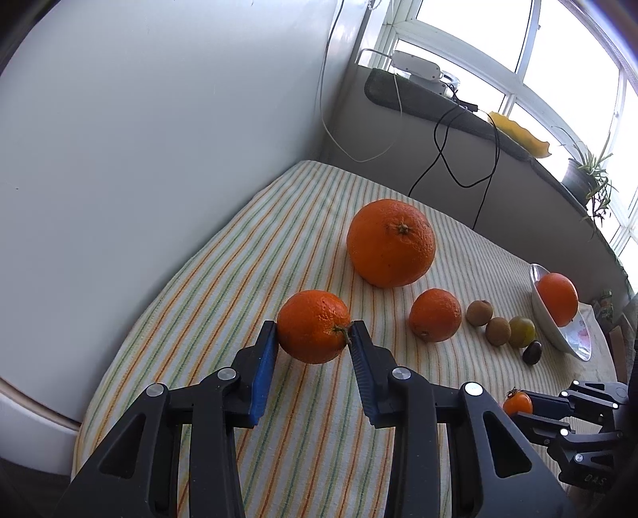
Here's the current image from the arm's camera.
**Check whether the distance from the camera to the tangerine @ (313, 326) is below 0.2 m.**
yes

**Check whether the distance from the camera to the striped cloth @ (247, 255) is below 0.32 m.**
yes

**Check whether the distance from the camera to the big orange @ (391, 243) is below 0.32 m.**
yes

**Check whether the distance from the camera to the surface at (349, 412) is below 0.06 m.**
no

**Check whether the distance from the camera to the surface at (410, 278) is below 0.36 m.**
yes

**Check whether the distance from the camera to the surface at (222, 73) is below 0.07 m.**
no

